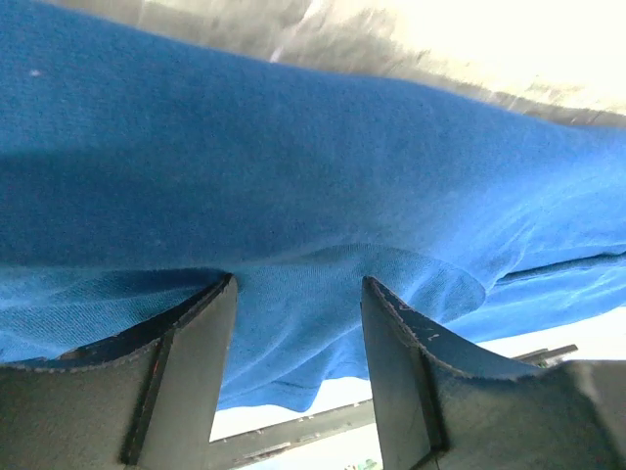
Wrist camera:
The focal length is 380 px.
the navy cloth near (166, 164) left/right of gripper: Left.
